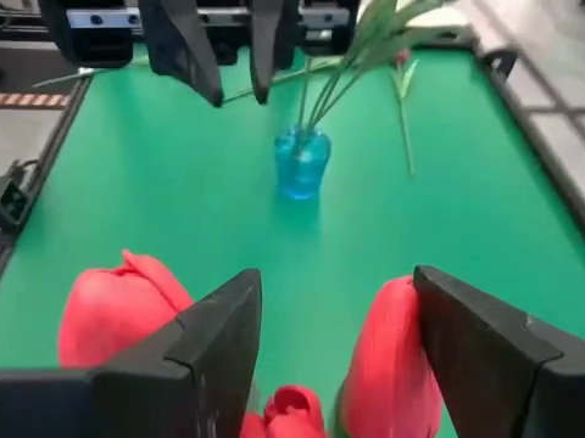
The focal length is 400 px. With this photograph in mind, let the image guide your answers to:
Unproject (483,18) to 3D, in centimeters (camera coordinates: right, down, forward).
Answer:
(137.5, -144.5, 277.0)

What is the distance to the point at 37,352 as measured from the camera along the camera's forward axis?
39.9 centimetres

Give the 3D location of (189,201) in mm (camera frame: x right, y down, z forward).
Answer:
(-136, -24, 526)

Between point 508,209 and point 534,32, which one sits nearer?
point 508,209

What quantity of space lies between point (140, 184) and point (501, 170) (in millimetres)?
528

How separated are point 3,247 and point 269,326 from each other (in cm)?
33.0

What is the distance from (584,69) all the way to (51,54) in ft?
10.45

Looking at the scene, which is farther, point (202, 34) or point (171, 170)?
point (171, 170)

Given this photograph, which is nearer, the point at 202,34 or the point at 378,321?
the point at 378,321

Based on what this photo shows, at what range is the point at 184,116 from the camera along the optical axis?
2.084ft

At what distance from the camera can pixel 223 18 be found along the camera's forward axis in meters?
0.24

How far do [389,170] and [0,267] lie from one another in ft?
1.66

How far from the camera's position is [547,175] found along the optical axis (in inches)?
22.95

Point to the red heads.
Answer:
(116, 310)

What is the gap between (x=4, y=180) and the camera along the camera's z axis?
1.525 ft

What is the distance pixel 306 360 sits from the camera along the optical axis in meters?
0.41

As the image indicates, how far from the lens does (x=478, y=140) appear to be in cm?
63.1

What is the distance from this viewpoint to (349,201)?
0.54m
